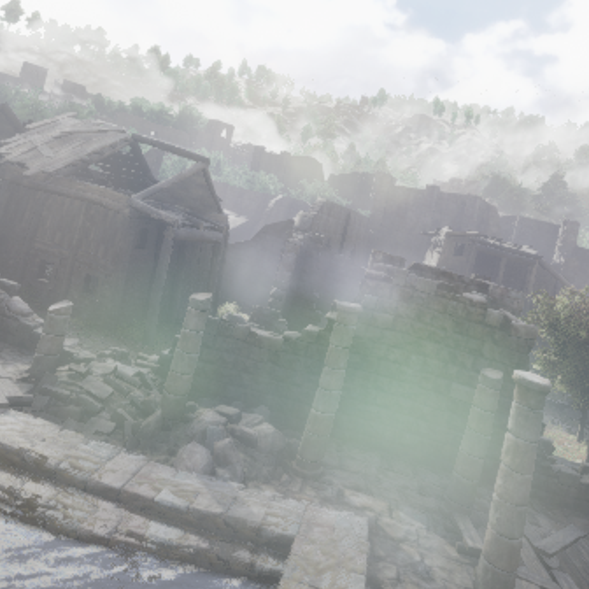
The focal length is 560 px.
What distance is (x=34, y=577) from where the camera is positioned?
8957 mm

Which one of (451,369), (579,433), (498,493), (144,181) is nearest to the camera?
(498,493)

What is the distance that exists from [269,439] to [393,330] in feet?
14.5

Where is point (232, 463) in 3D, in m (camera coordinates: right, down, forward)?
(-1.25, 3.46, 12.54)

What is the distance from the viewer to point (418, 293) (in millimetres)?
15222

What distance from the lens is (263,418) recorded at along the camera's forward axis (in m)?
14.3

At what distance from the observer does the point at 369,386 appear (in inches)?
616

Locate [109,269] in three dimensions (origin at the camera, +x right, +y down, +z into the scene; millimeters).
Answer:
(-7843, -1246, 24836)

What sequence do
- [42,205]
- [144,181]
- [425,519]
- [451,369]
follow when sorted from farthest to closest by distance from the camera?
[144,181] > [42,205] > [451,369] > [425,519]

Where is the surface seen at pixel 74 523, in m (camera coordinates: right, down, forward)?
(-3.70, 3.81, 10.52)

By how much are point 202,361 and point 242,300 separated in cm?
2501

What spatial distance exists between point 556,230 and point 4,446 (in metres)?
60.9

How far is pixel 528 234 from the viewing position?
61.3 m

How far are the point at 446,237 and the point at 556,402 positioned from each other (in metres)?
13.2

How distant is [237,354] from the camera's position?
1618 centimetres

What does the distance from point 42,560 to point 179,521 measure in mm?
2151

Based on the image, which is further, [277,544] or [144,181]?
[144,181]

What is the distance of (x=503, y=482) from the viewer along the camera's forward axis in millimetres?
9209

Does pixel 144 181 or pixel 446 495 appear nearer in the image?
pixel 446 495

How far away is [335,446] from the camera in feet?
50.5

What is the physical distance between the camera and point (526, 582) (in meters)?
10.7

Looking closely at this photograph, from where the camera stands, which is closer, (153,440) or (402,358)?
(153,440)

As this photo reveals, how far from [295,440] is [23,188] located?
64.5ft
